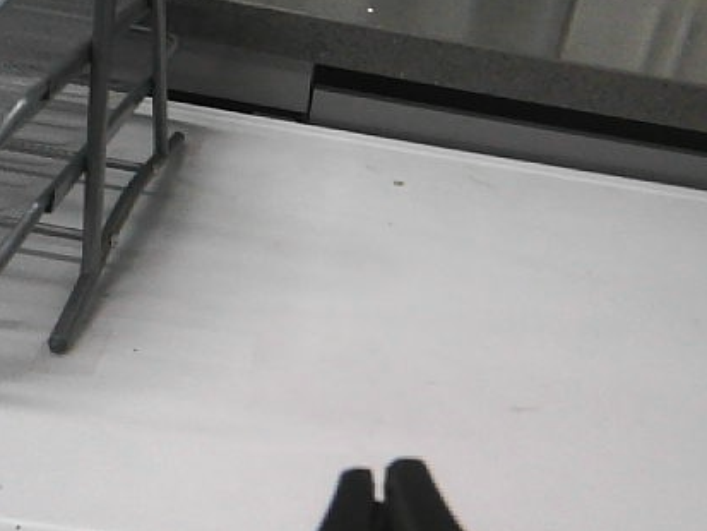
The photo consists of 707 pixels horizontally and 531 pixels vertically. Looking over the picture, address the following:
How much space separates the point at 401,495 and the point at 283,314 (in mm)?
409

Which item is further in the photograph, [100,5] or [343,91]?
[343,91]

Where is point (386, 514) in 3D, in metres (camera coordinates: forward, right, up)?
(0.095, 0.004, -0.029)

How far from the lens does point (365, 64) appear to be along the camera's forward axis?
2.343ft

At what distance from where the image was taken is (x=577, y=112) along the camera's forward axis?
73.9 centimetres

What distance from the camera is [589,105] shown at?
0.72m

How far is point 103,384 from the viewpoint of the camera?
0.43 metres

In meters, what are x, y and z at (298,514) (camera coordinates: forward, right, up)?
(0.372, -0.024, -0.111)

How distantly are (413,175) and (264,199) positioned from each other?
0.14m

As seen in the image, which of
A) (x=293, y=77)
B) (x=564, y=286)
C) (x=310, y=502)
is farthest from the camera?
(x=293, y=77)

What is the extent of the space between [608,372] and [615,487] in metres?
0.10

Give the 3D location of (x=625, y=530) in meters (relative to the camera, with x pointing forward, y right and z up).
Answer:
(0.387, 0.128, -0.125)

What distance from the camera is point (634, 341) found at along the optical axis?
0.53 meters

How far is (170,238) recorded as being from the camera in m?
0.57

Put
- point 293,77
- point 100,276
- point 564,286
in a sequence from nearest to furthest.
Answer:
point 100,276 → point 564,286 → point 293,77

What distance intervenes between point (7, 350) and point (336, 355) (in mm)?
172

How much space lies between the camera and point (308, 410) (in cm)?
43.4

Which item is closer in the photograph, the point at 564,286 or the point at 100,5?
the point at 100,5

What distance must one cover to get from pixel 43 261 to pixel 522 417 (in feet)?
0.98

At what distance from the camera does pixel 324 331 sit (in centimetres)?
49.7

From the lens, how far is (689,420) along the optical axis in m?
0.47

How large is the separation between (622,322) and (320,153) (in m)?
0.30

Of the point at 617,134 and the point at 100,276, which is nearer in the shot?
the point at 100,276
